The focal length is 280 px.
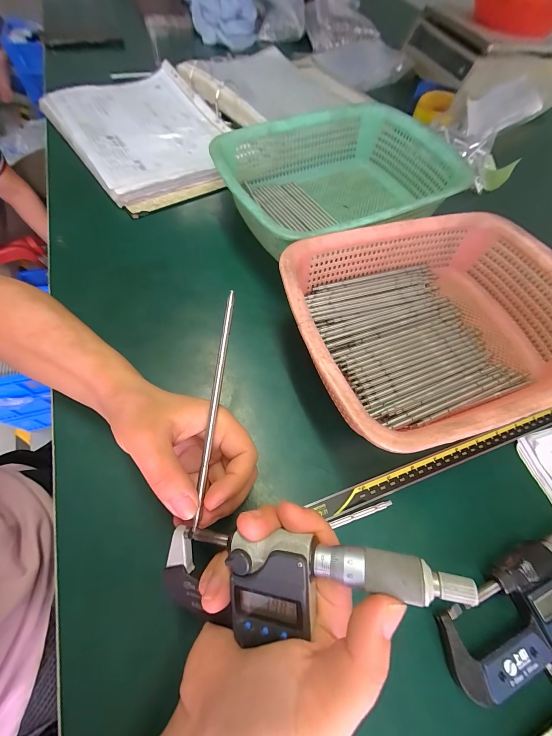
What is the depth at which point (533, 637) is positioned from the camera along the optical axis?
0.647 feet

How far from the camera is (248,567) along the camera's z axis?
14.2cm

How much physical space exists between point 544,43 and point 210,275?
31.28 inches

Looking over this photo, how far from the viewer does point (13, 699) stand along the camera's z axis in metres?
0.232

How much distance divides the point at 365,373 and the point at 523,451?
0.558 ft

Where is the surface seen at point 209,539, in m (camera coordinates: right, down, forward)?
(-0.038, 0.099, 0.162)

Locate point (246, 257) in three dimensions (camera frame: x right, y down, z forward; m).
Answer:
(-0.038, -0.144, 0.366)

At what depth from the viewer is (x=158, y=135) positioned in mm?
440

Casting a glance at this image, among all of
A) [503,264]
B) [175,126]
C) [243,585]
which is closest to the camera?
[243,585]

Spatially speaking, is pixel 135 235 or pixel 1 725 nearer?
pixel 1 725

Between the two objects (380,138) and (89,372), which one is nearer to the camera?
(89,372)

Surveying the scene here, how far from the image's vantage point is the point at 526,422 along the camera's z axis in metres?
0.284

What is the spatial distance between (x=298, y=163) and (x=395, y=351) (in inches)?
13.47

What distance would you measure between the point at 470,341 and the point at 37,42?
1752 mm

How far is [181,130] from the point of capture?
1.507 feet

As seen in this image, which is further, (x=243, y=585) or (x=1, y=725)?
(x=1, y=725)

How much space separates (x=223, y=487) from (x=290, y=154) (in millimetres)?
464

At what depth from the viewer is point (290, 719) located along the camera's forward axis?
0.359 ft

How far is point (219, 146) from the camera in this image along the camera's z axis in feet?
1.147

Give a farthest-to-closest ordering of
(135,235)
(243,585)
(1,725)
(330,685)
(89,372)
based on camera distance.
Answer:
(135,235), (1,725), (89,372), (243,585), (330,685)

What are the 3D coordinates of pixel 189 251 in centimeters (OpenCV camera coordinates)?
(-11.3, -15.2, 36.6)

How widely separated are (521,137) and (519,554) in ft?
2.869

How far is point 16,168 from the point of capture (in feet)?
2.754
